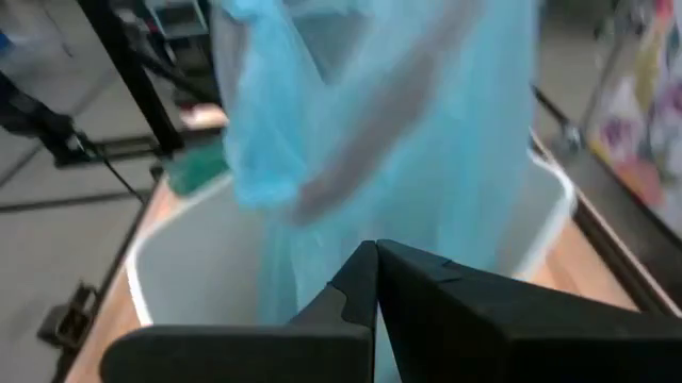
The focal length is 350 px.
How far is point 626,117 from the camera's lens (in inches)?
53.48

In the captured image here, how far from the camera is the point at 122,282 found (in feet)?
1.76

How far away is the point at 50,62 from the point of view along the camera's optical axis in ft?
12.36

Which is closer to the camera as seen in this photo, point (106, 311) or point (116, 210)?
point (106, 311)

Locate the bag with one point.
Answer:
(405, 127)

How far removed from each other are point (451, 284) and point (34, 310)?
6.766 feet

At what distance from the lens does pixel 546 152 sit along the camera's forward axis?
0.63 metres

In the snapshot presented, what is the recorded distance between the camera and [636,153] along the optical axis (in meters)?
1.33

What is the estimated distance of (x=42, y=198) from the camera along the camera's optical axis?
2092 mm

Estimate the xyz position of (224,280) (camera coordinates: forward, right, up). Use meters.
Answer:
(0.250, -0.086, -0.063)

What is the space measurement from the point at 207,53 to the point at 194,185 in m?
2.17

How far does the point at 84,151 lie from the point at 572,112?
95.99 inches

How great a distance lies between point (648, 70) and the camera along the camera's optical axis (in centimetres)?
123.7

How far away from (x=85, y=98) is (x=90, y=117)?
427 millimetres

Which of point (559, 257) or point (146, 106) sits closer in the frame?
point (559, 257)

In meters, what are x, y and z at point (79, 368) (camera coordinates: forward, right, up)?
(0.442, -0.341, -0.228)

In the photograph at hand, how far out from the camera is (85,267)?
1653mm

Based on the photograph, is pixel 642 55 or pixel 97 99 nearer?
pixel 642 55
